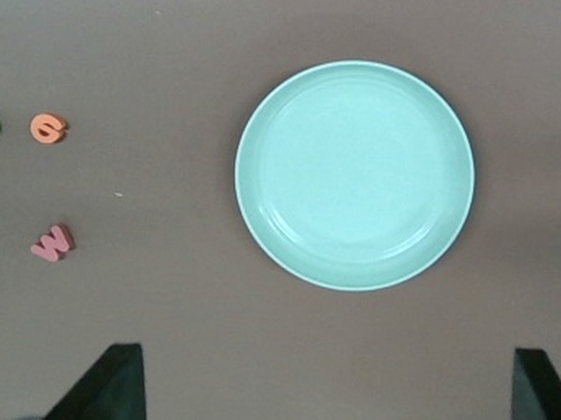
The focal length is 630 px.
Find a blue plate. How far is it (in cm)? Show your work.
Location: (355, 172)
Edges: (235, 175), (474, 175)
Apparent size = 474 − 235 = 239 px
True size ≈ 19.9 cm
Distance from the camera = focal length × true size ÷ apparent size = 630 × 19.9 ÷ 239 = 52.5 cm
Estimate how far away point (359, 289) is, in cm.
54.5
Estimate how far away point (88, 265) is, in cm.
56.6
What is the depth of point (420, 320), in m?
0.574
